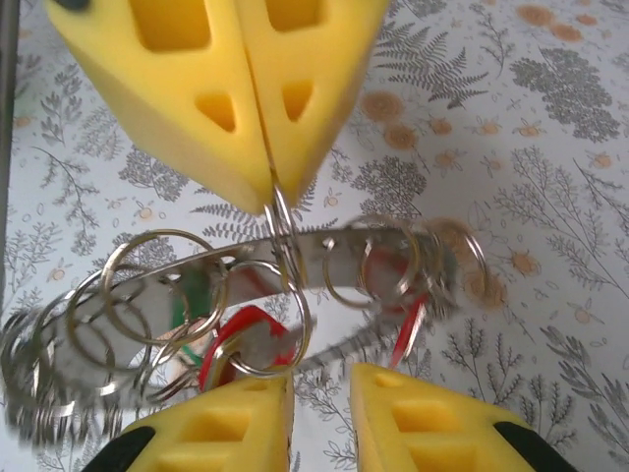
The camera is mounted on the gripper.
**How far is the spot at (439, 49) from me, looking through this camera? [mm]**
About 395 mm

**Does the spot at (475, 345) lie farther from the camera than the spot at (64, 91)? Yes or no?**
No

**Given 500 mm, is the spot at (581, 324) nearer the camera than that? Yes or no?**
Yes

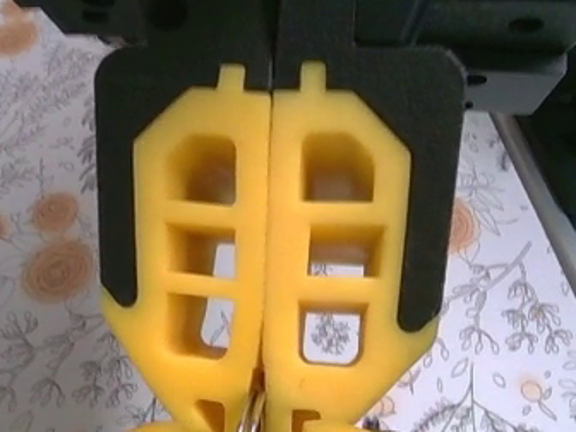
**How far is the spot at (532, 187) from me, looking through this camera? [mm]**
About 374 mm

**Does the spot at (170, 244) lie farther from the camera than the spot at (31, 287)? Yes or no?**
No

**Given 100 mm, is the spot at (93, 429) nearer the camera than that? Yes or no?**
No

